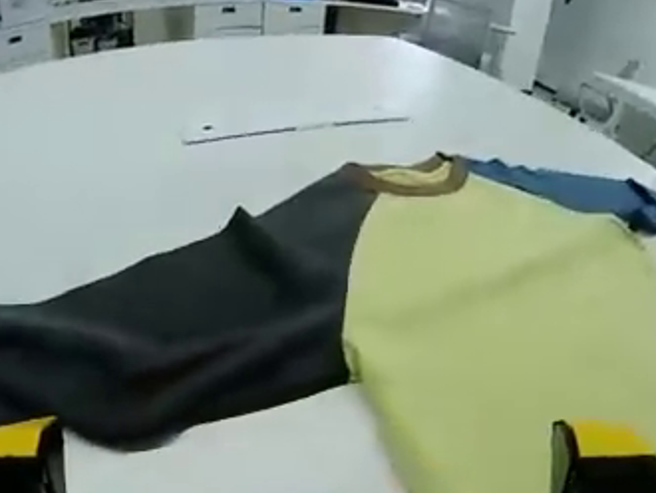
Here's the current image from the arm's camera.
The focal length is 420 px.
> depth of the point at (187,16) relative to the point at (263,418), how much more
Options: 0.557 m | 1.814 m | 0.308 m | 1.005 m
1.814 m
> What's the distance from my viewpoint to the white table at (48,162)?
Options: 0.640 m | 0.105 m | 0.350 m | 0.191 m
0.350 m
> what is distance of the dark grey sleeve at (146,340) to the camera
Options: 0.196 m | 0.070 m | 0.117 m
0.196 m
> Is distance camera to the garment at (543,321) smaller than 0.12 m?
Options: No | Yes
No
